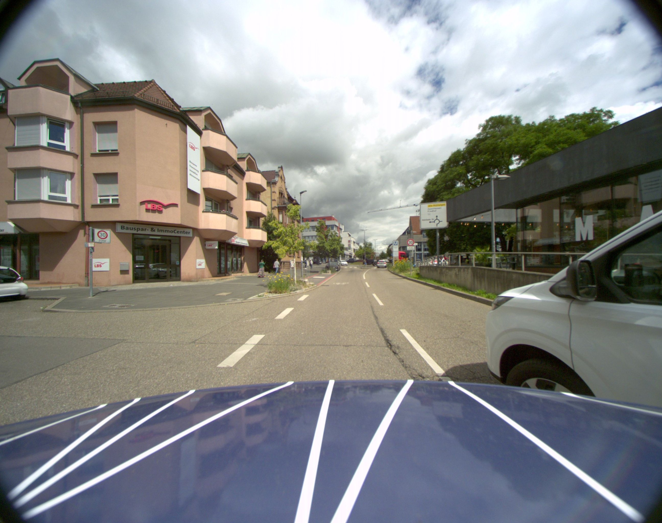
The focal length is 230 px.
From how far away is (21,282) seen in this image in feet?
31.8

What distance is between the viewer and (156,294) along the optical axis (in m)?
11.3

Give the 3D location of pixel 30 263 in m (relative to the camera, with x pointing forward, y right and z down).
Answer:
(13.22, -17.17, -0.04)

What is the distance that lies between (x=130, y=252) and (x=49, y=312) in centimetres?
639

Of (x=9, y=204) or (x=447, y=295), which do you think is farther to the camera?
(x=9, y=204)

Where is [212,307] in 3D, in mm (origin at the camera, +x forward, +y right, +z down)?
(8707, -4470, 1618)

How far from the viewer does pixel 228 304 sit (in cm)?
911

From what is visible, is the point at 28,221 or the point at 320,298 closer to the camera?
the point at 320,298

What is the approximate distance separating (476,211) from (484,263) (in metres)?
3.05

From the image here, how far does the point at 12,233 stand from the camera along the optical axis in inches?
489

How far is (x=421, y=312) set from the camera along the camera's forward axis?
710cm

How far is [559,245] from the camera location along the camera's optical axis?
9.70 meters

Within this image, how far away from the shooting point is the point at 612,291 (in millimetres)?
1436

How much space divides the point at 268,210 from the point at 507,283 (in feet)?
86.6

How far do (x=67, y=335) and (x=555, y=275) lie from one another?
1570 centimetres

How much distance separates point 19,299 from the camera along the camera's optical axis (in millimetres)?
9709

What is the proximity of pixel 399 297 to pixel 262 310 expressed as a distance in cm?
571

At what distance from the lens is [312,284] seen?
16.1 meters

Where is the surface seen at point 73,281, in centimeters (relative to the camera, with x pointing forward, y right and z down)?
(1283, -1426, 93)

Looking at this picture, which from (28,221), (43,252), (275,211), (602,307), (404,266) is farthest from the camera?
(275,211)

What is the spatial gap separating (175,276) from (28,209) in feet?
24.4

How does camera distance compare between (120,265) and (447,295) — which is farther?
(120,265)

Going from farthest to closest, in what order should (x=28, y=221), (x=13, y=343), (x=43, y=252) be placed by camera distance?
(x=43, y=252) > (x=28, y=221) > (x=13, y=343)
